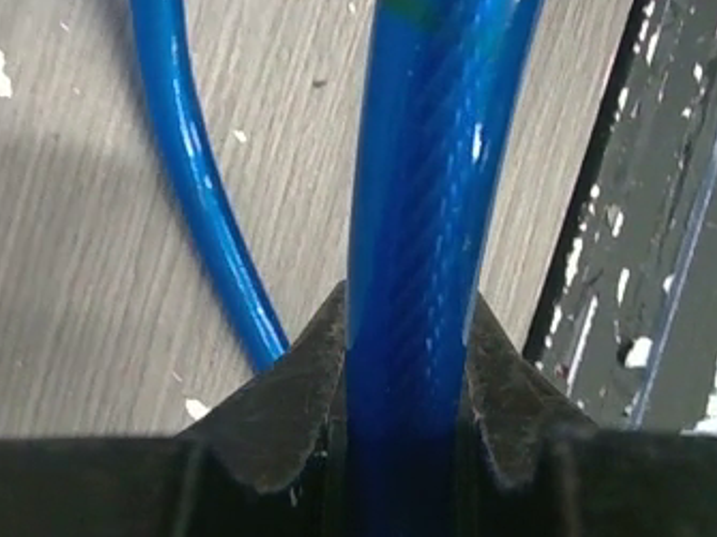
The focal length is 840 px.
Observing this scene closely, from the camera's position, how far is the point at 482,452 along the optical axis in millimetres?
76

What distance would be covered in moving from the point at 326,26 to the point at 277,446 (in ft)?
0.588

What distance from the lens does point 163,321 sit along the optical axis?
0.236m

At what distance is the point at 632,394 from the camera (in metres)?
0.342

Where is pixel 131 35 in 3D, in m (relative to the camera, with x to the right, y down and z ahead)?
(-0.057, -0.059, 0.211)

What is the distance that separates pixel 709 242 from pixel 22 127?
267mm

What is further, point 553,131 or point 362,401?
point 553,131

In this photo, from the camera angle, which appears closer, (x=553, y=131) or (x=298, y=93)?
(x=298, y=93)

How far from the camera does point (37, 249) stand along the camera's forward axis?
0.214 metres

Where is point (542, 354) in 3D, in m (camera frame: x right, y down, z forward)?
(0.069, 0.032, 0.312)

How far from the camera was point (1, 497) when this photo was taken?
35 mm

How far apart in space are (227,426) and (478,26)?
4.6 centimetres

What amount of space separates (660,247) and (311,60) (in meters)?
0.171

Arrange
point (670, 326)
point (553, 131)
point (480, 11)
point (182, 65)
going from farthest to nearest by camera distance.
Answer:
point (670, 326) > point (553, 131) > point (182, 65) > point (480, 11)

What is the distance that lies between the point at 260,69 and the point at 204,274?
0.059 meters

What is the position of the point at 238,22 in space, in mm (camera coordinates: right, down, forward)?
(-32, -66, 224)

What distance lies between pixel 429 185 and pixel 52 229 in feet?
0.547

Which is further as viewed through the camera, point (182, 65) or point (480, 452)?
point (182, 65)

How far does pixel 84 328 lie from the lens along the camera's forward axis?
225 millimetres

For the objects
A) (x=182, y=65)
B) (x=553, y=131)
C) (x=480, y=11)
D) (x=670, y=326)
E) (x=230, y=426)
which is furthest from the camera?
(x=670, y=326)

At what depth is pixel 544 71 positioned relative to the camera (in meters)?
0.280

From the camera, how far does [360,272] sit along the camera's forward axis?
0.077m

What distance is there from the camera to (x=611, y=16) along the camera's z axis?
288 mm
